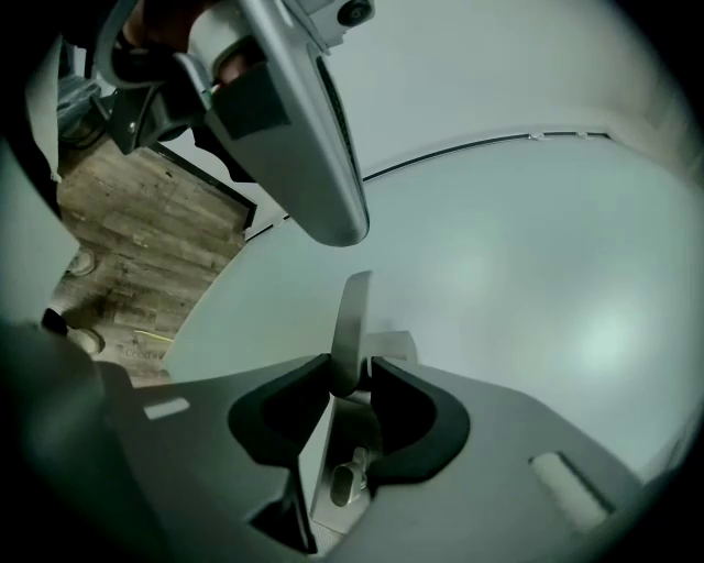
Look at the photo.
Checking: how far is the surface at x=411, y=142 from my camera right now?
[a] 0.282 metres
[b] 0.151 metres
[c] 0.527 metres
c

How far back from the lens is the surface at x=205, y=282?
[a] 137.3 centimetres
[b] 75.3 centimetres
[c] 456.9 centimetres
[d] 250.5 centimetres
b

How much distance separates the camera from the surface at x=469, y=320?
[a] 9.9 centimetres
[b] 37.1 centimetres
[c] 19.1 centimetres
b

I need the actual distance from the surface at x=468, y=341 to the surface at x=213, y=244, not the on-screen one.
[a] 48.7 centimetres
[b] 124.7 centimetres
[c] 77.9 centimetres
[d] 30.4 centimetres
b

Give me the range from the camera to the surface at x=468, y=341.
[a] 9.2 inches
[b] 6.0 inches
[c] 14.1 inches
c

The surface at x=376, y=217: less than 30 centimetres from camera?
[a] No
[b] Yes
a

